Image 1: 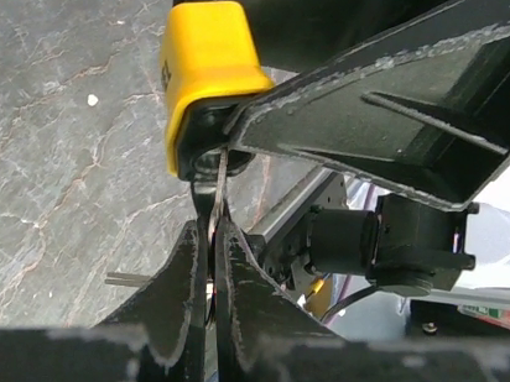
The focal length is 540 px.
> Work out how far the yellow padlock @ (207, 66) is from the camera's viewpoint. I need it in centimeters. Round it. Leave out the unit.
14
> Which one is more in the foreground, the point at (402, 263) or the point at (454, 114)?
point at (454, 114)
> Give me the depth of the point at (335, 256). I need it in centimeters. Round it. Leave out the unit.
50
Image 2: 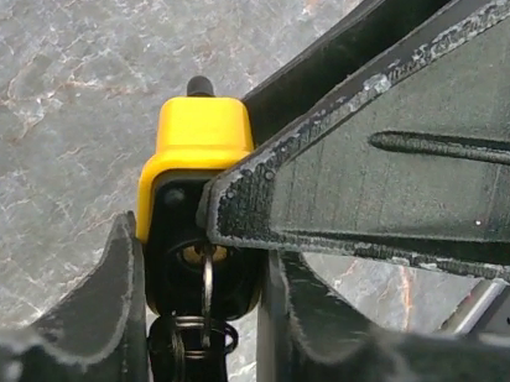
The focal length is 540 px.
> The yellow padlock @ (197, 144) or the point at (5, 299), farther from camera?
point at (5, 299)
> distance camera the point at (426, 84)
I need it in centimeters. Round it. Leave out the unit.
10
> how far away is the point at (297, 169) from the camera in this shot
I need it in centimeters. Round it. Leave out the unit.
10
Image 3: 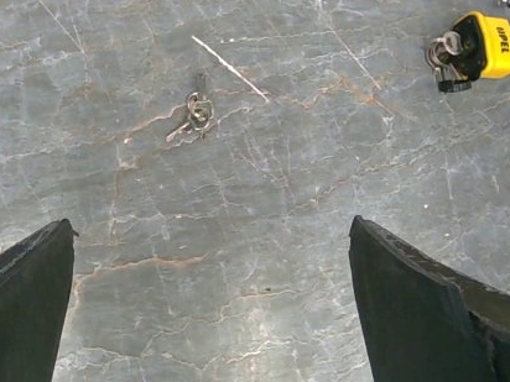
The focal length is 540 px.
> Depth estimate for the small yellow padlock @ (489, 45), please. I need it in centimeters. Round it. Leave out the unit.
40
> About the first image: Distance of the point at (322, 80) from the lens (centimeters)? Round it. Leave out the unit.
13
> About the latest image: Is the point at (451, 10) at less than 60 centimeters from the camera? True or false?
True.
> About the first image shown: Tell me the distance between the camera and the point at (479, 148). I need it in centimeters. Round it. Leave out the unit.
16
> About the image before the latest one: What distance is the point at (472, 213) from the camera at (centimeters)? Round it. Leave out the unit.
11
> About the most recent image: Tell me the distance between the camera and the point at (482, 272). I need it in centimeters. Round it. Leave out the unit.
41
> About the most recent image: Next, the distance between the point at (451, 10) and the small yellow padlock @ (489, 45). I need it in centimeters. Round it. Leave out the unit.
5
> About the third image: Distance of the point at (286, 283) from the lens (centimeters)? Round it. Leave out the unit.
36
